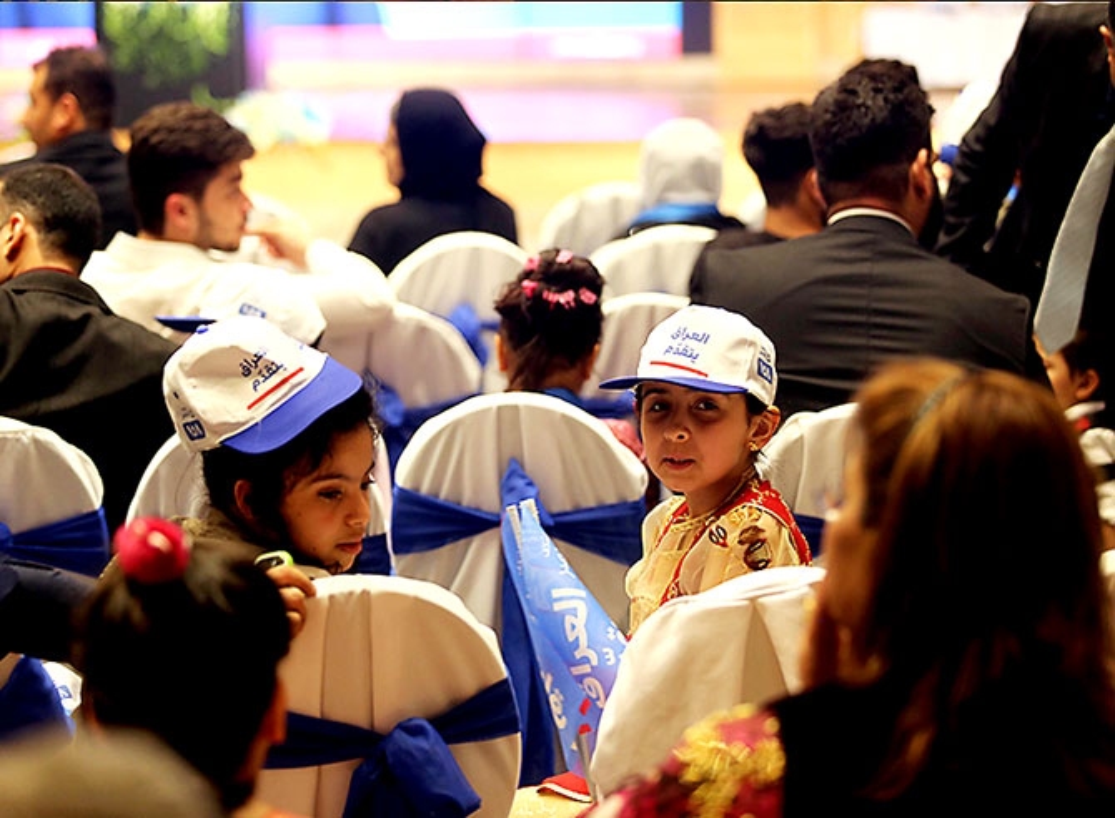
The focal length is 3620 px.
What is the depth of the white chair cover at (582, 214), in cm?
1275.8
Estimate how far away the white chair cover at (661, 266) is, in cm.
1002.3
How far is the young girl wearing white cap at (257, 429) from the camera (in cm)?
454.3
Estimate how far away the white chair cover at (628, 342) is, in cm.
820.3
